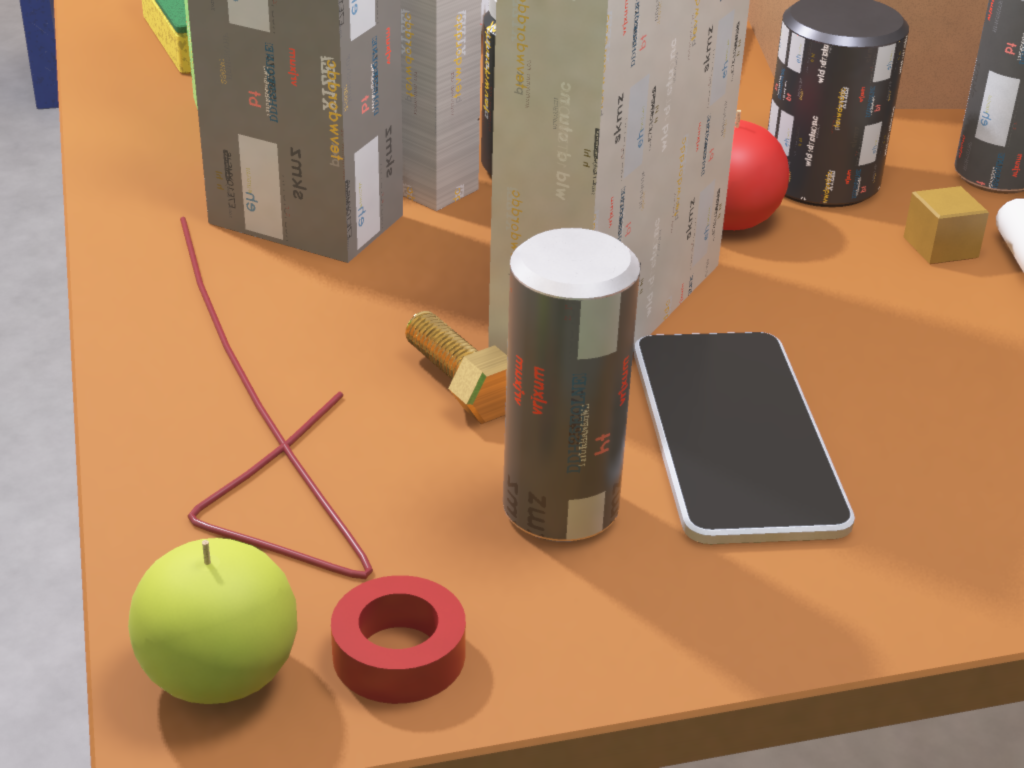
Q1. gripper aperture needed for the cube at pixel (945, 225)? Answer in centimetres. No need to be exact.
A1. 5 centimetres

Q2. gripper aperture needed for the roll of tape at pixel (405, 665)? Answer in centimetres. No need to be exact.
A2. 5 centimetres

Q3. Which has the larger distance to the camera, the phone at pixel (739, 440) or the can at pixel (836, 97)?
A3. The more distant is the can.

